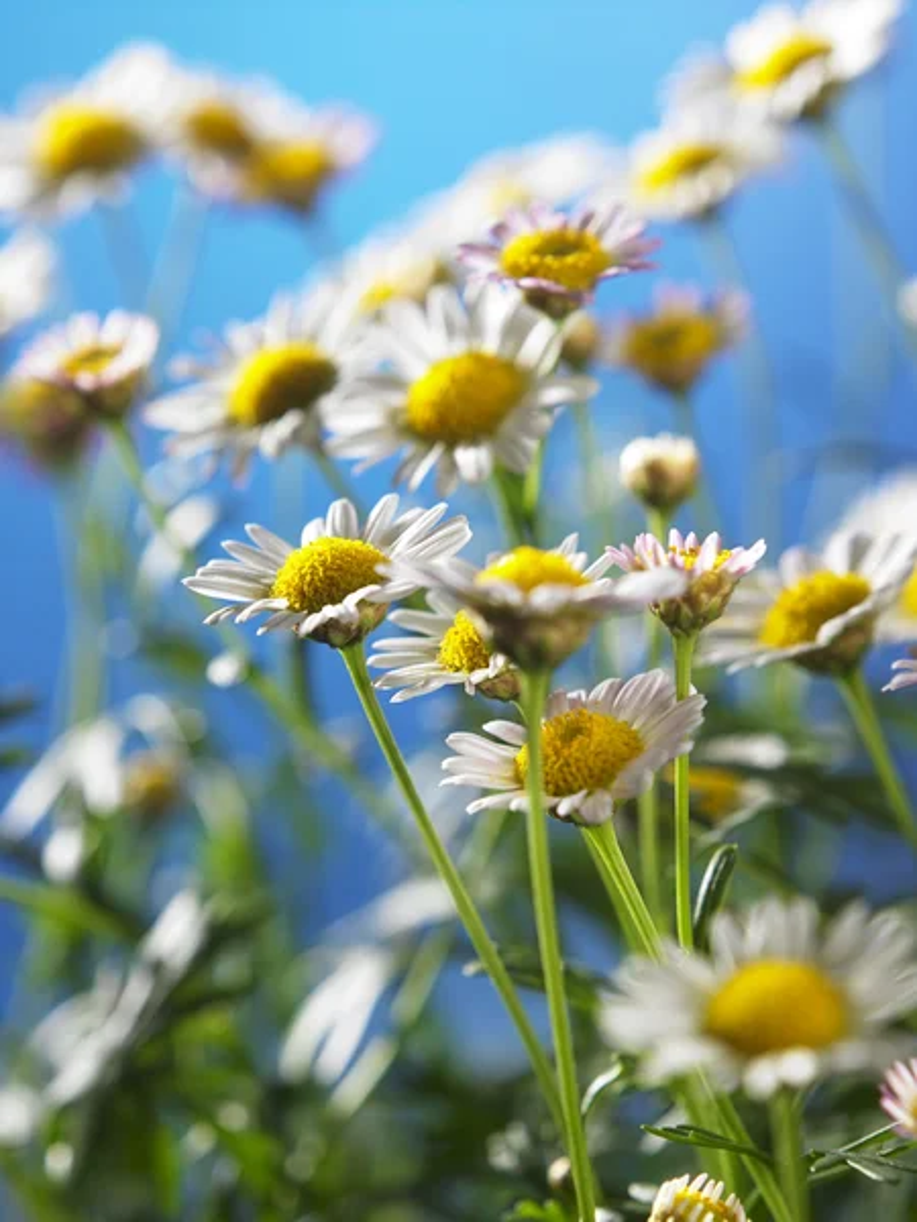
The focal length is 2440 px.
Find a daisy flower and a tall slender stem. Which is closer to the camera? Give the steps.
Daisy flower: at (545, 597), depth ≈ 27.5 cm
Tall slender stem: at (451, 874), depth ≈ 31.8 cm
Depths: 27.5 < 31.8
Closer to the camera: daisy flower
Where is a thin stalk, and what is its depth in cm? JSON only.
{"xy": [553, 943], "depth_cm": 29.1}
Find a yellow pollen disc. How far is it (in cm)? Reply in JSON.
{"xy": [777, 1009], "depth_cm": 25.6}
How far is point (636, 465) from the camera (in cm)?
38.2
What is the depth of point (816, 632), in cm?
38.0
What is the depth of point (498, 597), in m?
0.279
